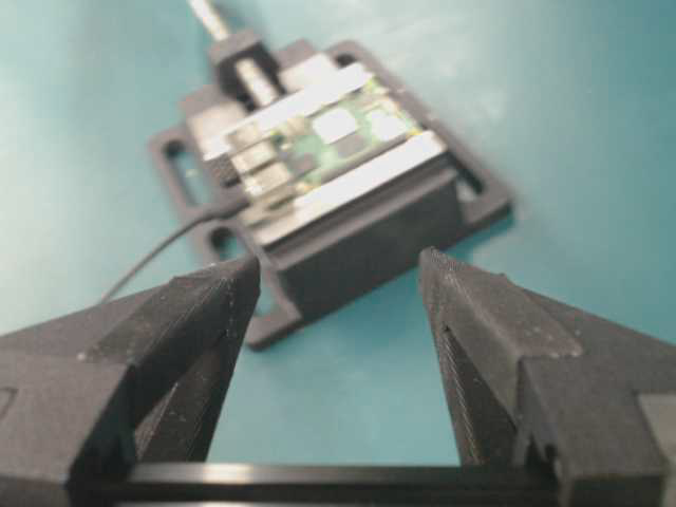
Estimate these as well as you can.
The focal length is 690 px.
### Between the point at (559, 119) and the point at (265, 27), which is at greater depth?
Looks like the point at (265, 27).

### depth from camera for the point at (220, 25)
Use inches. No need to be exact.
That's 17 in.

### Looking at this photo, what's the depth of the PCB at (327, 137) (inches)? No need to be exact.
I'd estimate 13 in.

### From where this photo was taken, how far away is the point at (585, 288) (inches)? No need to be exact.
13 in or so.

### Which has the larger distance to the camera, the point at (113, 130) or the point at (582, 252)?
That would be the point at (113, 130).

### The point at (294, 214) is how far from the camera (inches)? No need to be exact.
12 in from the camera.

